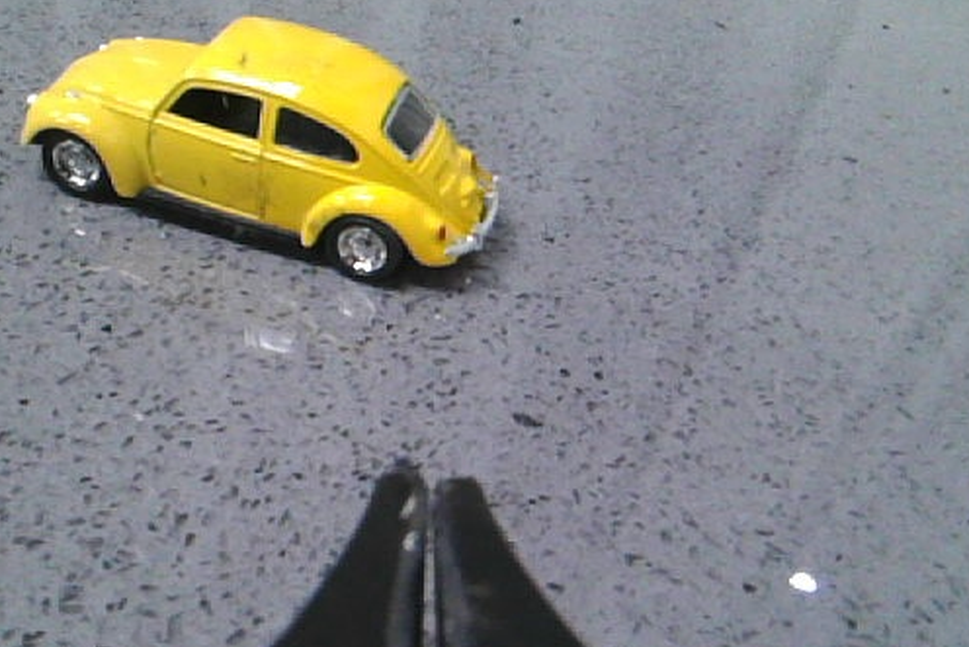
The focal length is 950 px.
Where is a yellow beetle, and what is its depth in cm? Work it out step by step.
Pixel: (280, 126)
Edge pixels: (64, 72), (497, 201)
Span in pixels = sqrt((497 - 64)^2 + (201 - 72)^2) = 452 px
Physical span ≈ 10.4 cm
Depth = focal length * physical span / span in pixels = 950 * 10.4 / 452 = 21.9 cm
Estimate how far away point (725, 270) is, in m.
0.244
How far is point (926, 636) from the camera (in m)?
0.166
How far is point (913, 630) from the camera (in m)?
0.166
